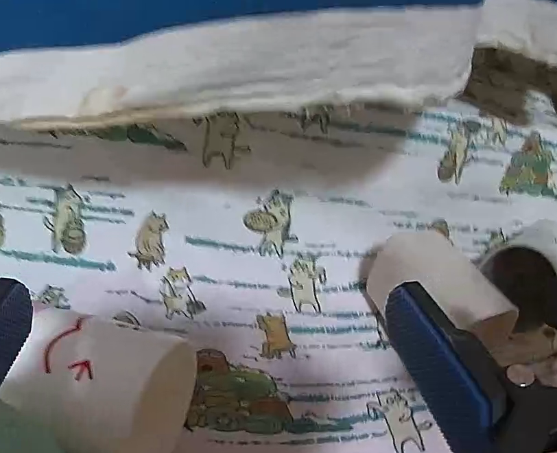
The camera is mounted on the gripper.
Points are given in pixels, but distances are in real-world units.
Length of the straight line joining the spot at pixel (444, 12) and the spot at pixel (483, 368)?
About 16.3 cm apart.
depth from camera for the spot at pixel (483, 368)
The spot at pixel (483, 368) sits about 7.8 cm away.
Determine whether the spot at pixel (443, 242) is positioned farther from the camera than the spot at pixel (143, 47). (Y/N)
Y
Say whether the spot at pixel (444, 12) sits closer to the lens than the spot at pixel (268, 140) does. (Y/N)
Y
Please tell me the depth of the spot at pixel (244, 333) as seen from the camera.
Approximately 28.5 cm.
